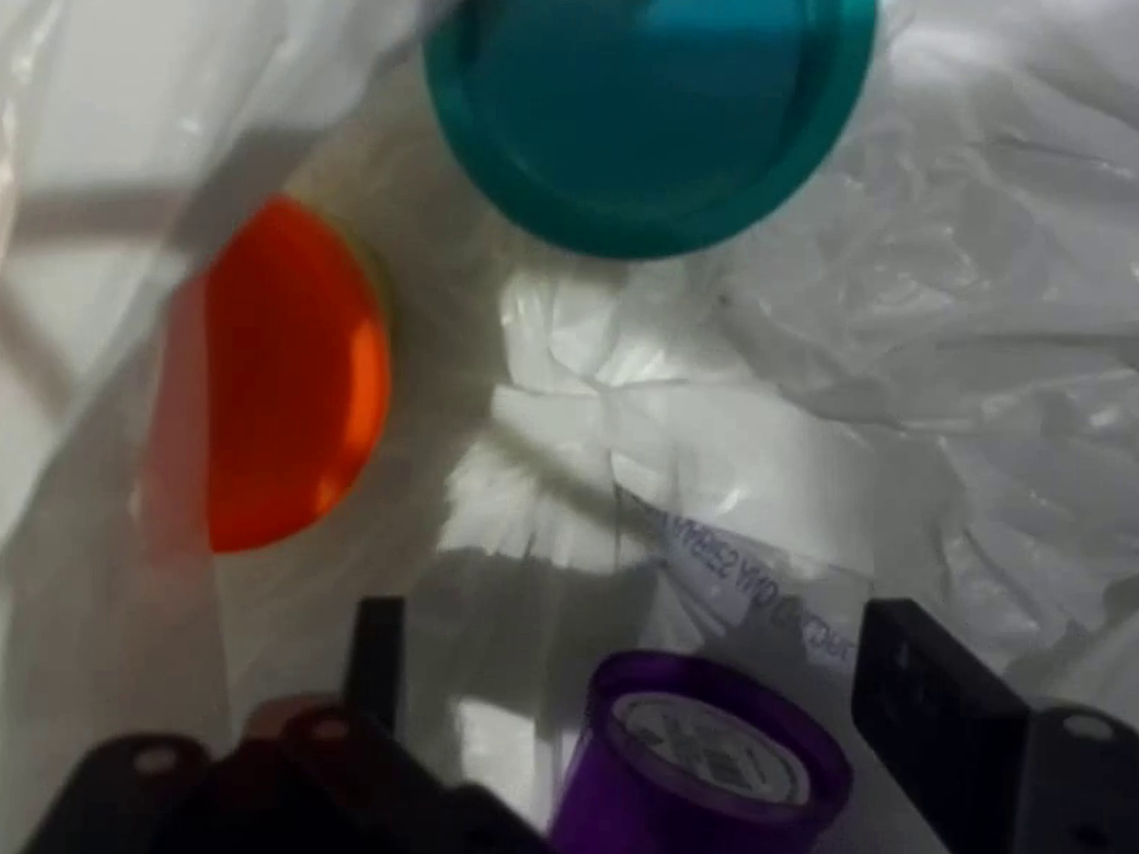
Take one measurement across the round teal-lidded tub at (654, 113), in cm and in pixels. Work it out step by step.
Actual span ≈ 4.7 cm
Opposite edges: (437, 121), (847, 121)
Span in the image = 847 − 437 = 410 px
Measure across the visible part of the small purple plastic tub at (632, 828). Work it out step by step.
Actual span ≈ 4.4 cm
Opposite edges: (578, 748), (834, 822)
Span in the image = √((834 − 578)² + (822 − 748)²) = 266 px
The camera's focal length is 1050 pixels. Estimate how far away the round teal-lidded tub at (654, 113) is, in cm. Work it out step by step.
Depth = focal length × actual span / span in the image = 1050 × 4.7 / 410 = 12.0 cm
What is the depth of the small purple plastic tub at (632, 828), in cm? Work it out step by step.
Depth = focal length × actual span / span in the image = 1050 × 4.4 / 266 = 17.4 cm
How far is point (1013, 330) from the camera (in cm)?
17.5
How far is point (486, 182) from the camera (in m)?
0.13
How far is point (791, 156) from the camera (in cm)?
12.2
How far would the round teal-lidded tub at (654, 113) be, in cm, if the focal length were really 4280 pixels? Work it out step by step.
Depth = focal length × actual span / span in the image = 4280 × 4.7 / 410 = 49.1 cm
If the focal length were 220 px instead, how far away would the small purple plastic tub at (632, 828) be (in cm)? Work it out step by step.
Depth = focal length × actual span / span in the image = 220 × 4.4 / 266 = 3.6 cm
